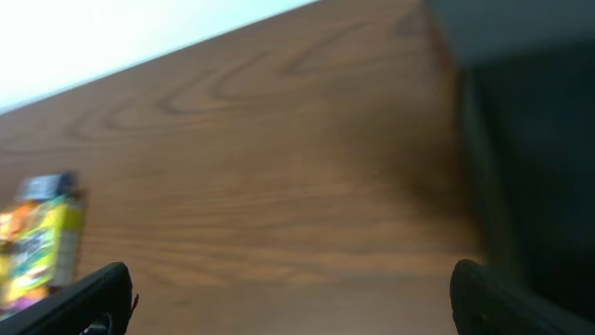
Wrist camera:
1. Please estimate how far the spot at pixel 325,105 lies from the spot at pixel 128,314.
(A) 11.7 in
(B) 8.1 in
(A) 11.7 in
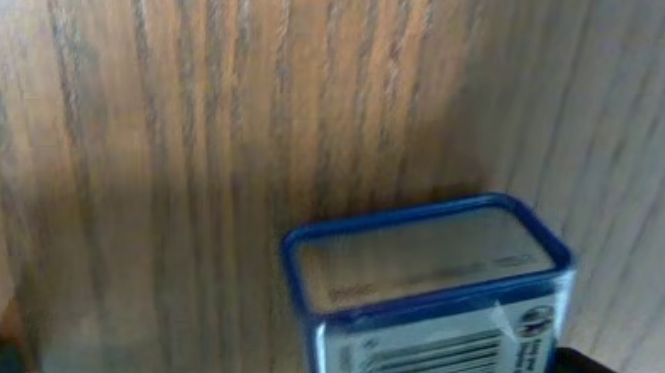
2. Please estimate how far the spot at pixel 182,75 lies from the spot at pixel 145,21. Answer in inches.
0.3 in
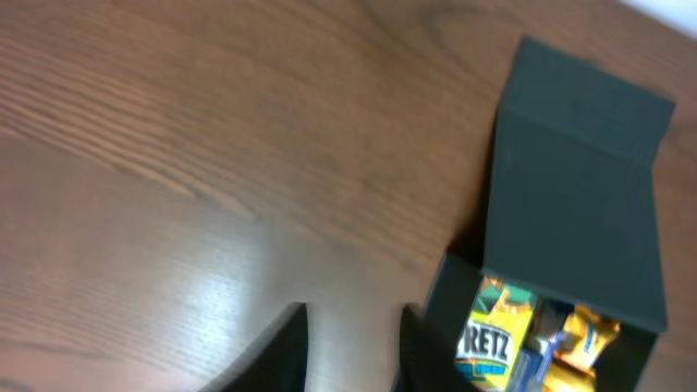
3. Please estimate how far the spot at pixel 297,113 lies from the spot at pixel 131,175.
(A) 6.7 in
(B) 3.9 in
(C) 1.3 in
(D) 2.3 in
(A) 6.7 in
